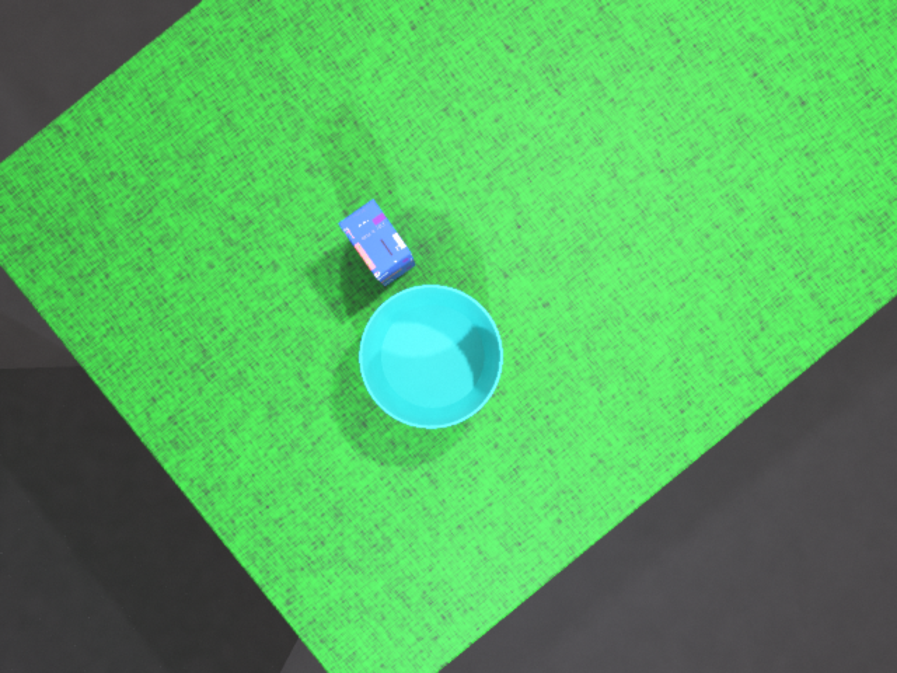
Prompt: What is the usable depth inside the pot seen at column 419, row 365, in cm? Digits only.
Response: 6.6

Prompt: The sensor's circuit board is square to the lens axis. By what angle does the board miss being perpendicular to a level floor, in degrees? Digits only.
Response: 89

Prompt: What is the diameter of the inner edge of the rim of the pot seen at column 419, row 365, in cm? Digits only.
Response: 11.0

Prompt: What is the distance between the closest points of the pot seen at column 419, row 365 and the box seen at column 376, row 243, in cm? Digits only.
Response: 1.8

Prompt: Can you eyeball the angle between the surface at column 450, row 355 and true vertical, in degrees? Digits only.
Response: 90

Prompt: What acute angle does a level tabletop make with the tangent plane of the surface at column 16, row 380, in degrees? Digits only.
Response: 90

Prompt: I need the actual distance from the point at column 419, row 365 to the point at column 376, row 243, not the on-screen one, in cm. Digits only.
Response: 13.0

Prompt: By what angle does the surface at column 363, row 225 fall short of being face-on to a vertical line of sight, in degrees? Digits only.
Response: 0

